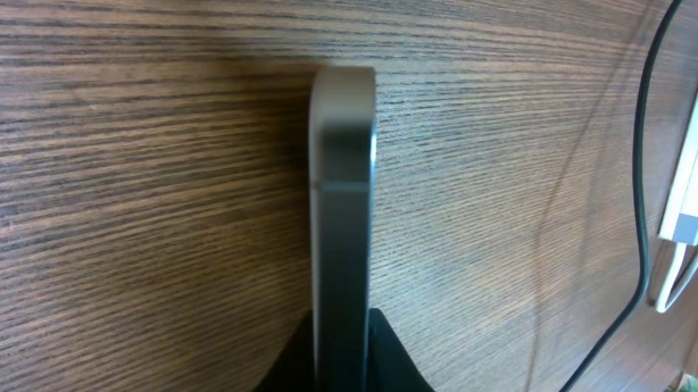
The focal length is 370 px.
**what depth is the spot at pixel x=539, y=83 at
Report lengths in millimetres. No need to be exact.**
165 mm

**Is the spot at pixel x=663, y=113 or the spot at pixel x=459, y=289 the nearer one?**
the spot at pixel x=459, y=289

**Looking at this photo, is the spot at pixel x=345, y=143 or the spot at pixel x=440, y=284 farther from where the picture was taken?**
the spot at pixel x=440, y=284

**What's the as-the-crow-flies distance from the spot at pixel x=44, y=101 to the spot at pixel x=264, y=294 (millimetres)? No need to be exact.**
73 mm

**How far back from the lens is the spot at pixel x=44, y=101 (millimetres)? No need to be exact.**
72 mm

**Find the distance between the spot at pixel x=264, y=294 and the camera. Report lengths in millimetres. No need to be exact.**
114 mm

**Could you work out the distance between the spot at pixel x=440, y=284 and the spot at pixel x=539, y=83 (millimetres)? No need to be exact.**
100 mm

